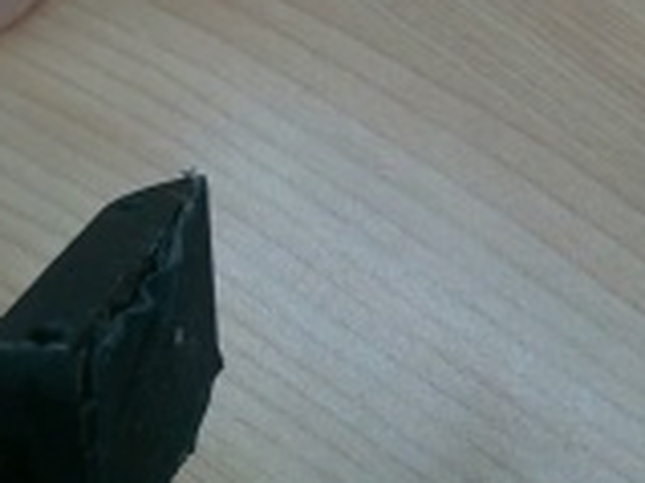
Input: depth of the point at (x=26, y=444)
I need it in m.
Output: Maybe 0.070 metres.
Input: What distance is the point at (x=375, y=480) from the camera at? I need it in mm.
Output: I'd say 156 millimetres.
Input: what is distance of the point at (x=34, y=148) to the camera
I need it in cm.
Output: The point at (x=34, y=148) sits about 17.3 centimetres away.
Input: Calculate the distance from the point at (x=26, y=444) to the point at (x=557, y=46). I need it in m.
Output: Around 0.147 metres.
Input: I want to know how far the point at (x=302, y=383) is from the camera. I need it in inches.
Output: It's about 6.3 inches away.
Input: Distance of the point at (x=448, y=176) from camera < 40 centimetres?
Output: yes
